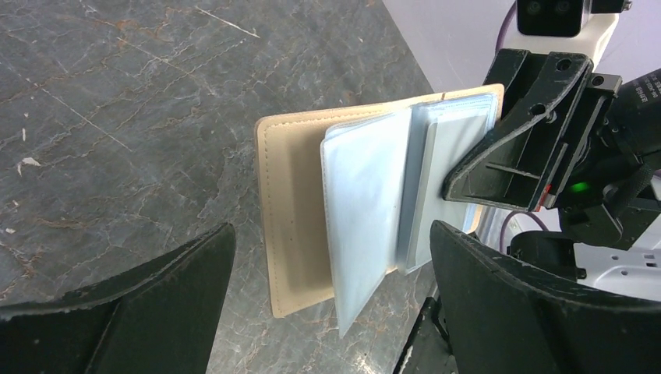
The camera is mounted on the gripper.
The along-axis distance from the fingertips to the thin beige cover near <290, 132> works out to 1.8cm.
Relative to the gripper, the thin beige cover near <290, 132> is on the left.
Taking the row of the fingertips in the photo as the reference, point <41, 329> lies below it.
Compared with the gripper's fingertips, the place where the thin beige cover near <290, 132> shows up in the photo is higher.
